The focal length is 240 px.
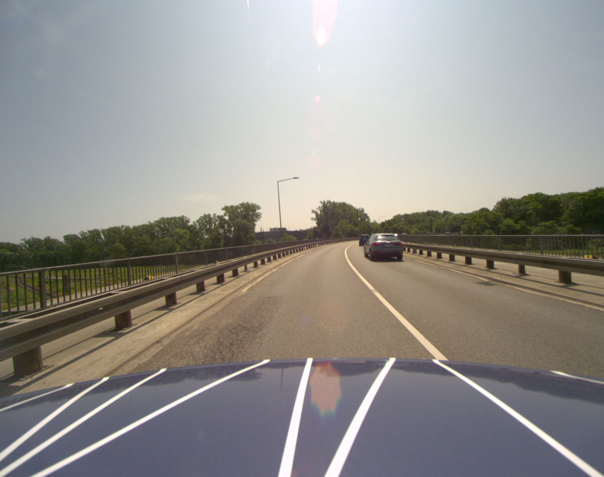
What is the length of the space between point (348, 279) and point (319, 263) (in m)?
5.75

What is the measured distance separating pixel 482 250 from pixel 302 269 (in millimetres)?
9906

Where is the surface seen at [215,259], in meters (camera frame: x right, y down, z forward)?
(-4.79, 1.18, 13.82)

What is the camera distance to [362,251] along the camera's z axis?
83.3 ft

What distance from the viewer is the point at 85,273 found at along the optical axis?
21.0 feet

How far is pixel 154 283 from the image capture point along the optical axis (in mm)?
8989

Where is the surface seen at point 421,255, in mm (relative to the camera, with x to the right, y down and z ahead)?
(7440, 1038, 14896)

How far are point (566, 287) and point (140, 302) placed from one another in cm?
915

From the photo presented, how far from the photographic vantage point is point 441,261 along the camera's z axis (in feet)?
40.1

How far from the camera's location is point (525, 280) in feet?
22.9

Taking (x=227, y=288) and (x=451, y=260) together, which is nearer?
(x=227, y=288)

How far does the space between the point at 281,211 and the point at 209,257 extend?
17422 millimetres

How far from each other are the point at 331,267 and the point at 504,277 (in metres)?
7.34

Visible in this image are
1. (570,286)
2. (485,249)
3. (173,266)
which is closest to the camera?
(570,286)

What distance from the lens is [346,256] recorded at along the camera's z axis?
2010 centimetres

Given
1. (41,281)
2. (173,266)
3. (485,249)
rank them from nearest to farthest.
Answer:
(41,281), (173,266), (485,249)

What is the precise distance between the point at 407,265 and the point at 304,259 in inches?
292

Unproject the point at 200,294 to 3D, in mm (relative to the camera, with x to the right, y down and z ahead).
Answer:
(-2694, 1481, 6646)

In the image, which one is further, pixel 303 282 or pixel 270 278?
pixel 270 278

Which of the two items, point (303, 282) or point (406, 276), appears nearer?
point (303, 282)

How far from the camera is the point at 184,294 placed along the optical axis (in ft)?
18.0

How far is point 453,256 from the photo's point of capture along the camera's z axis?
34.2 ft

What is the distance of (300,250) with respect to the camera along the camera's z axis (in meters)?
25.1
